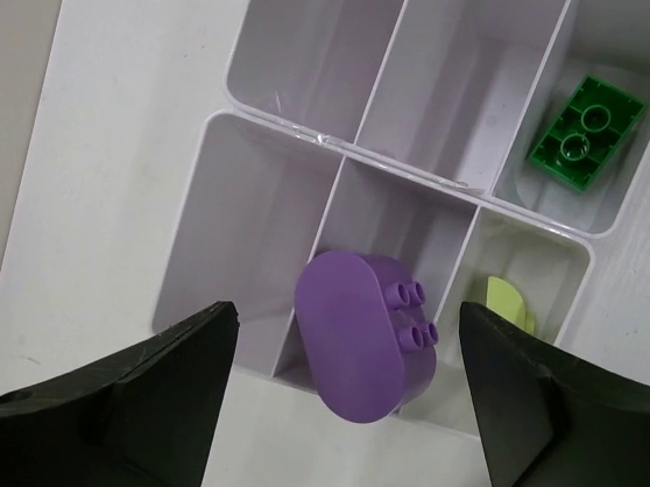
the white tray at (x=394, y=98) lateral position vs fingertips (millimeters): right by 19
range to the white tray at (x=394, y=98) (millimeters): 180
L/R of the green lego at (x=600, y=113) w.r.t. gripper: right
jaw tips to the green lego at (x=600, y=113) forward along the gripper's pointing direction (millimeters): 114
